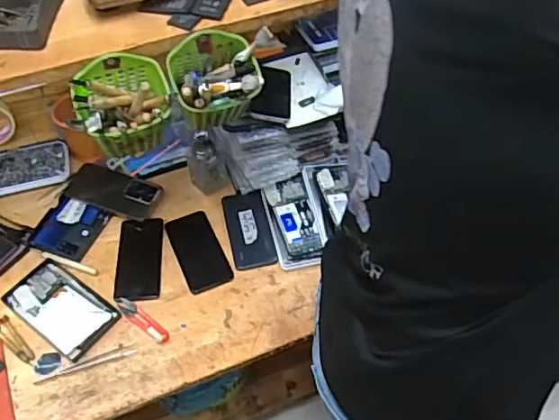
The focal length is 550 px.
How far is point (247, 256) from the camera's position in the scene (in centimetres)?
90.2

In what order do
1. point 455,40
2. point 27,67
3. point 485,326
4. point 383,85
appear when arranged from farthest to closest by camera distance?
point 27,67, point 485,326, point 383,85, point 455,40

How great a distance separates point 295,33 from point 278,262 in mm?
440

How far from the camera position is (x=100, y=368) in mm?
793

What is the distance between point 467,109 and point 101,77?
1.465ft

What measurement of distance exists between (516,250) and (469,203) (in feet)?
0.163

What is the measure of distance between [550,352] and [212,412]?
3.128 feet

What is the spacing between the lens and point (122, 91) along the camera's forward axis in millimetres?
653

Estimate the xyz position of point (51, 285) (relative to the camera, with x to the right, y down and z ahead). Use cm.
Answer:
(-36.1, 11.9, 86.8)

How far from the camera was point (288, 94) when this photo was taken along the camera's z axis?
940 millimetres

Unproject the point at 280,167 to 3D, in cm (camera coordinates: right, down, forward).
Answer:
(0.2, -7.3, 93.2)

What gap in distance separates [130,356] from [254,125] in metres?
0.404

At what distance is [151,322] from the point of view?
2.729 ft

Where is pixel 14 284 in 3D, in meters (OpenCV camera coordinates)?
(-0.418, 0.117, 0.866)

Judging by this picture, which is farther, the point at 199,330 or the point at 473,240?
the point at 199,330

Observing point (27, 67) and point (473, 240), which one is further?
point (27, 67)

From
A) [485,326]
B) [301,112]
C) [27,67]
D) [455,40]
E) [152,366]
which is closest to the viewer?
[455,40]

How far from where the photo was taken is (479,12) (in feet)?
1.002

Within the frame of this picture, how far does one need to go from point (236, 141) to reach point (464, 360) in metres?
0.562

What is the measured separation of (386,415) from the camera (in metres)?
0.549

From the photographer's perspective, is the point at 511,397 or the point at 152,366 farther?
the point at 152,366

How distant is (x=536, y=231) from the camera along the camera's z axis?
36.7 cm

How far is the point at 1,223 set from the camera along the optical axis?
93.1 cm
